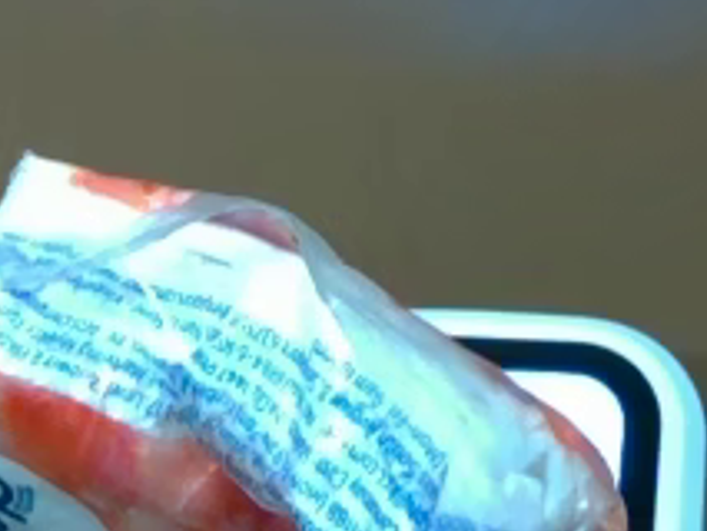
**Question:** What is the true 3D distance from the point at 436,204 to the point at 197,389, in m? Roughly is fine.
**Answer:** 0.18 m.

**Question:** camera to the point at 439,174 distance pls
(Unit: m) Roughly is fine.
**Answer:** 0.26 m.

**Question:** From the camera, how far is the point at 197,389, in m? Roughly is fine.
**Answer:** 0.09 m.

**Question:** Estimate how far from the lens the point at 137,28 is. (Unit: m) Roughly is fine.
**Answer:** 0.26 m.

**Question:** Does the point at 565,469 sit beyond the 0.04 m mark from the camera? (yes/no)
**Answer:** Yes.

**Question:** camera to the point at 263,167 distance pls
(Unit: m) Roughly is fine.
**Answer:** 0.28 m.

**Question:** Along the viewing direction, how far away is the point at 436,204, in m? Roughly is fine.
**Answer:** 0.26 m.

